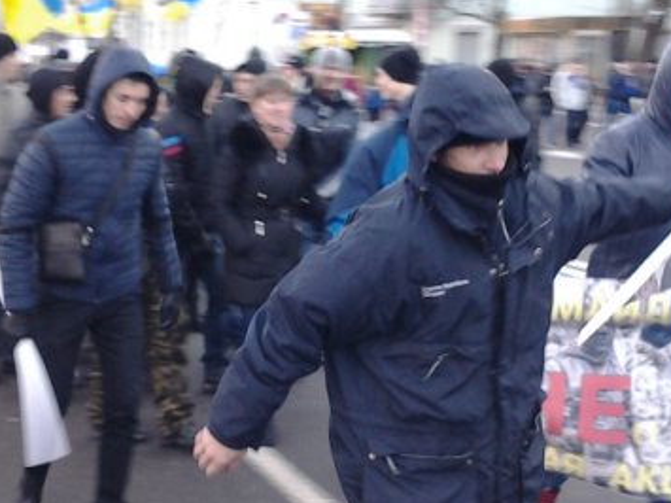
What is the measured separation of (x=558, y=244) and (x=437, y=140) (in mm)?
510

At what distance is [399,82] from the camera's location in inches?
241

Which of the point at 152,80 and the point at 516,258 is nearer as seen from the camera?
the point at 516,258

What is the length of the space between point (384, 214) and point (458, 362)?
0.38 meters

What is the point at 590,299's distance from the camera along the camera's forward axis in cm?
432

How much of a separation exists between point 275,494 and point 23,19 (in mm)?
4786

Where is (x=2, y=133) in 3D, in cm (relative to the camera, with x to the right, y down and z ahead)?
(-206, -73, 778)

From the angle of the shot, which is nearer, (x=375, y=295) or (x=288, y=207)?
(x=375, y=295)

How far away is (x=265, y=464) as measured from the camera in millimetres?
5684

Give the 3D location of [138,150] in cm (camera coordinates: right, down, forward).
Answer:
(-74, -38, 471)

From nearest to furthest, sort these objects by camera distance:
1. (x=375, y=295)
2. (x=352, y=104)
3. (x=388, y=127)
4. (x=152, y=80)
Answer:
1. (x=375, y=295)
2. (x=152, y=80)
3. (x=388, y=127)
4. (x=352, y=104)

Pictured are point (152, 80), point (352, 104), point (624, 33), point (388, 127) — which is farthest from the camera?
point (624, 33)

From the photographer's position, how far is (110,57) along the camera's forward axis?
178 inches

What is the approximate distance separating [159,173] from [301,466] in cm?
158

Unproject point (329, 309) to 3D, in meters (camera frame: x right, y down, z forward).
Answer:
(-0.01, 0.13, 2.78)

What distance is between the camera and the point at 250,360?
2.90 meters

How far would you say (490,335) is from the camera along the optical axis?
112 inches

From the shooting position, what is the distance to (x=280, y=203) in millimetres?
6308

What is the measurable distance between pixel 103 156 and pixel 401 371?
2.12 meters

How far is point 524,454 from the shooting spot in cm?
294

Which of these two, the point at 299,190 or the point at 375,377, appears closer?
the point at 375,377

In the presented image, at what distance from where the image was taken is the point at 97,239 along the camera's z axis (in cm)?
457

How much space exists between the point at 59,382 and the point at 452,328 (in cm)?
228
